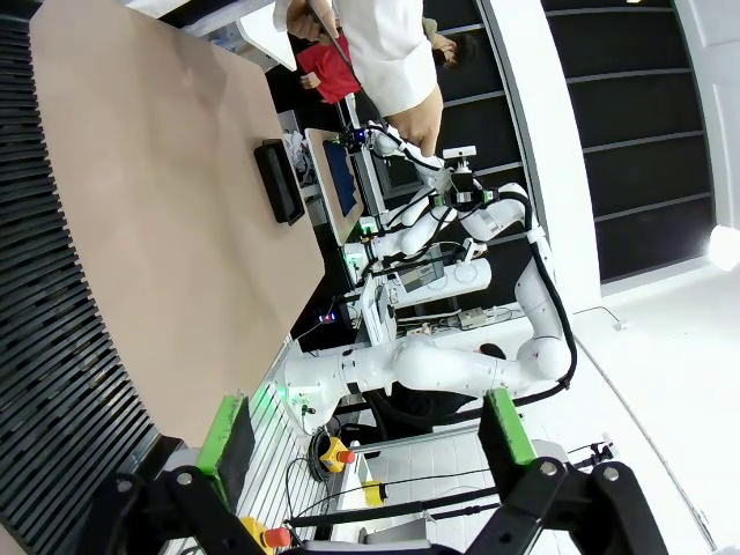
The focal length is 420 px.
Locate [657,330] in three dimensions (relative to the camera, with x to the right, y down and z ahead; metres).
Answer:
(3.199, 0.517, 3.878)

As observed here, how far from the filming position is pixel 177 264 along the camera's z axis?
476 mm

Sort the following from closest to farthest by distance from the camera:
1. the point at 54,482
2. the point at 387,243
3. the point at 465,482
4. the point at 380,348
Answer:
the point at 54,482, the point at 380,348, the point at 387,243, the point at 465,482

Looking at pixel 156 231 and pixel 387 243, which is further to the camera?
pixel 387 243

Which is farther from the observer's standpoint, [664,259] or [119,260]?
[664,259]

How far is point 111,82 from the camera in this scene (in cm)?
38.3

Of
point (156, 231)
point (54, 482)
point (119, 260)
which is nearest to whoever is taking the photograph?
point (54, 482)

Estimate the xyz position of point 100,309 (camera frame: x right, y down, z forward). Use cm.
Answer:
(-24.8, 2.4, 33.0)

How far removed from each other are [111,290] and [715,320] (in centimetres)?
520.6

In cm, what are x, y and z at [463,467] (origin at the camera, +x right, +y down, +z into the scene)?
(81.1, 159.9, 334.3)

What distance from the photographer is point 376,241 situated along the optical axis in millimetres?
2139

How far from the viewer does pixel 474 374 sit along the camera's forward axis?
95.4cm

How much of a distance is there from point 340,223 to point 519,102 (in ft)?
10.661

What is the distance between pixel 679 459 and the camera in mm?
2362

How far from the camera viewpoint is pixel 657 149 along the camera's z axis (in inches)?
167.12

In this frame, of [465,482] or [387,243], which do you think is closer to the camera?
[387,243]

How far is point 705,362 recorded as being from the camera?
3.083m

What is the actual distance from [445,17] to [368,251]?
346.1 cm

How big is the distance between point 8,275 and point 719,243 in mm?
3515

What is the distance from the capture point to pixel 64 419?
0.766 ft

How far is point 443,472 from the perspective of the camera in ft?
11.097

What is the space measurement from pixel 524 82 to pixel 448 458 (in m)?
3.961

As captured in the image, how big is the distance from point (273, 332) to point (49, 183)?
492 mm
